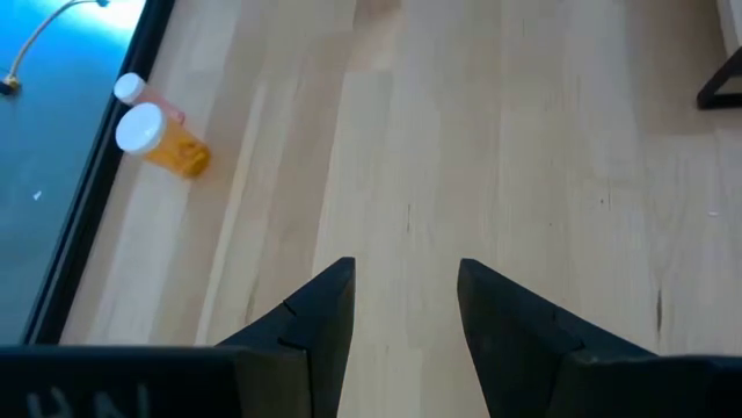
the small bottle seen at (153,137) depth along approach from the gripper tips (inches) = 8
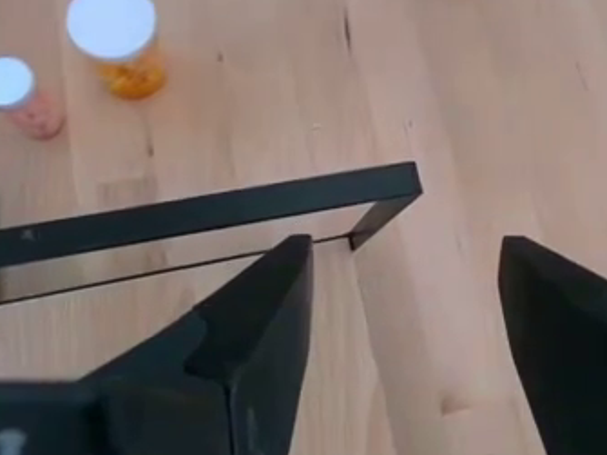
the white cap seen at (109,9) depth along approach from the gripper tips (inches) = 9
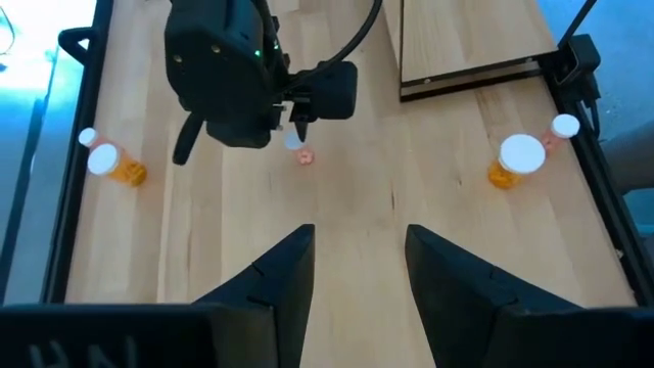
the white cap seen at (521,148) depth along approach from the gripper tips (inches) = 10
